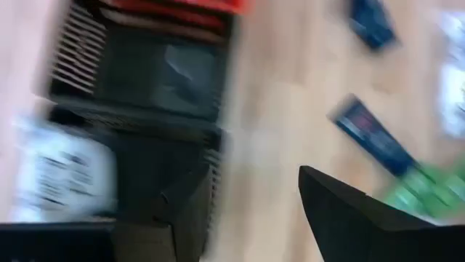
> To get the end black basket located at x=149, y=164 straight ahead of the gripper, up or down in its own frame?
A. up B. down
B. down
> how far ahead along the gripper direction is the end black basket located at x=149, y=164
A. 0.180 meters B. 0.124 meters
B. 0.124 meters
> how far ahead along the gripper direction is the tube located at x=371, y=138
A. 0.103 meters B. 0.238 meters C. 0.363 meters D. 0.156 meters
D. 0.156 meters
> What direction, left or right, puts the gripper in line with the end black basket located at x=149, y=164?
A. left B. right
A. left
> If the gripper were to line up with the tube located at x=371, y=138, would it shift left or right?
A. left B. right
B. right
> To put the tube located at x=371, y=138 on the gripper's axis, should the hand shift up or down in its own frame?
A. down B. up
A. down
